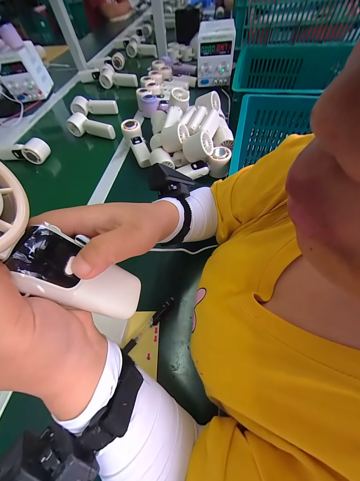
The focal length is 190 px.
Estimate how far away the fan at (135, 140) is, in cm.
54.6
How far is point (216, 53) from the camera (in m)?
0.641
